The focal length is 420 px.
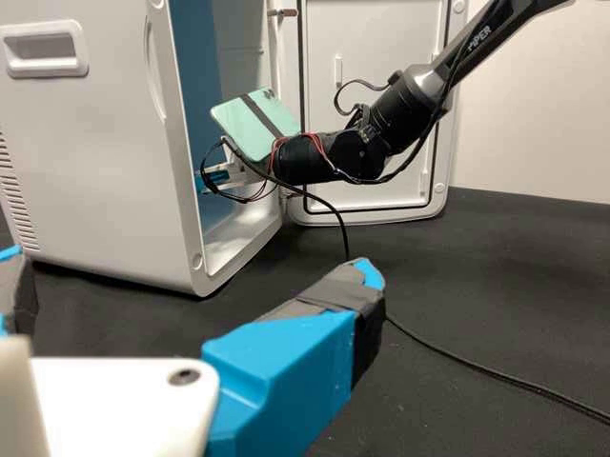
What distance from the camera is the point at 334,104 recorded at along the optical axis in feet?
2.022

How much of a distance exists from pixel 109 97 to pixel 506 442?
44.6 centimetres

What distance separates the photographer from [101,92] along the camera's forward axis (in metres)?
0.414

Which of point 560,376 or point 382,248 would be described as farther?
point 382,248

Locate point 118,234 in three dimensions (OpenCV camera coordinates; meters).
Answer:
(-0.208, 0.005, 0.484)

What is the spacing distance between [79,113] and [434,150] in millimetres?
478

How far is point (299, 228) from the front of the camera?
26.89 inches

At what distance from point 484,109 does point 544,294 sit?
39.7 centimetres

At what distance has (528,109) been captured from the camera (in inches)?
28.59

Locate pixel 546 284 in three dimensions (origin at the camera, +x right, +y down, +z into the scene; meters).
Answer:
(0.284, 0.063, 0.503)

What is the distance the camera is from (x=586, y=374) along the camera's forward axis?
0.370 metres

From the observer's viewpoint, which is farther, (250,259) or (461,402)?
(250,259)

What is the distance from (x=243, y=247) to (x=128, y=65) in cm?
26.0

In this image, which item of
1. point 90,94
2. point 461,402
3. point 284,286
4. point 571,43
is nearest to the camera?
point 461,402

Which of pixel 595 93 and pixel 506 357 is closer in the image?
pixel 506 357

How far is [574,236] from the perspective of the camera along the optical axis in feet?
2.011

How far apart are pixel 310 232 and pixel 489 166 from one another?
36.8 centimetres

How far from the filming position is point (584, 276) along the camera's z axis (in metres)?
0.516

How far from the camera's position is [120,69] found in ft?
1.300

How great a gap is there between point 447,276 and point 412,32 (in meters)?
0.333

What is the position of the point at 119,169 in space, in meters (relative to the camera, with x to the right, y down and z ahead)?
(-0.189, -0.062, 0.443)

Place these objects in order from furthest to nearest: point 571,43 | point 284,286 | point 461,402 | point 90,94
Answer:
1. point 571,43
2. point 284,286
3. point 90,94
4. point 461,402

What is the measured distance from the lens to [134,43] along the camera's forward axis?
1.247 ft
